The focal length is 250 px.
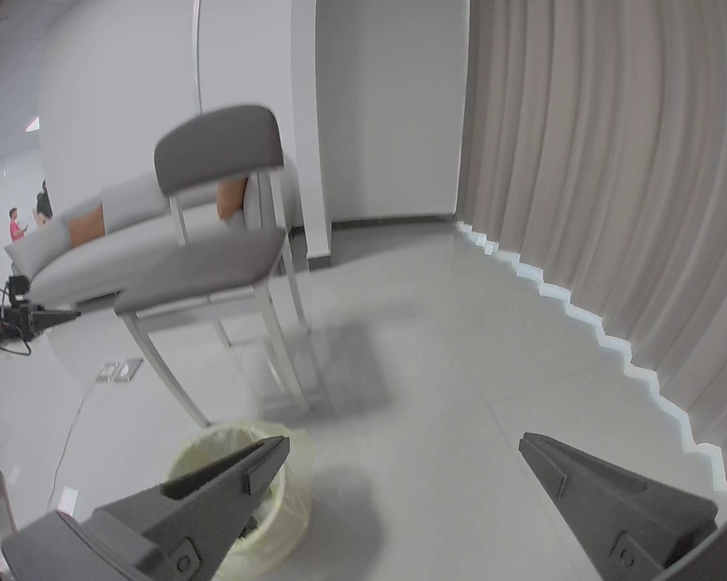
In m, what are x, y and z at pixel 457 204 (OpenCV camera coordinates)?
(0.815, -0.782, 2.097)

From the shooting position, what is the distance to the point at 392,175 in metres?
1.942

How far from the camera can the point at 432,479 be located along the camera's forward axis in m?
0.474

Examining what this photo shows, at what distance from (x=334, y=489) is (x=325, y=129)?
2.087 metres

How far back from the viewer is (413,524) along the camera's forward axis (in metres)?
0.391

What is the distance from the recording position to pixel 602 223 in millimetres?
737

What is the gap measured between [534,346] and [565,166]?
3.058 feet

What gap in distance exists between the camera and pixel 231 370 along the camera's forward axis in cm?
85.0

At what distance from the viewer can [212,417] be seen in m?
0.677

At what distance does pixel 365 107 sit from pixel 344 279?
1356mm

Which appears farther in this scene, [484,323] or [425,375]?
[484,323]

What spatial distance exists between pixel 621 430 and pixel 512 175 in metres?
1.415

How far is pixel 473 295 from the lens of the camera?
3.714 ft

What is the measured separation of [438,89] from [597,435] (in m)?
2.334

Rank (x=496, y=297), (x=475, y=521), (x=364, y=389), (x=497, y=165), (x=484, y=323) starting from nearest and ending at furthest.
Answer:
(x=475, y=521)
(x=364, y=389)
(x=484, y=323)
(x=496, y=297)
(x=497, y=165)

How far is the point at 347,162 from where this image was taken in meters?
1.866

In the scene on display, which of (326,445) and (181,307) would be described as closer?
(181,307)

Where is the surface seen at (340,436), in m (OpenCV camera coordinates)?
(-0.070, 0.384, 0.602)

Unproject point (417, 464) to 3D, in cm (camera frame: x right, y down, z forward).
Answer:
(12.0, 41.8, 51.2)

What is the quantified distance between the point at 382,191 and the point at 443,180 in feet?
1.757

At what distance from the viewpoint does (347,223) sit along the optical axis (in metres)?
2.109

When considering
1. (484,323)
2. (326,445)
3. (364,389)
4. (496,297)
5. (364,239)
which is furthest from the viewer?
(364,239)

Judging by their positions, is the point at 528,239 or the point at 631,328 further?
the point at 528,239
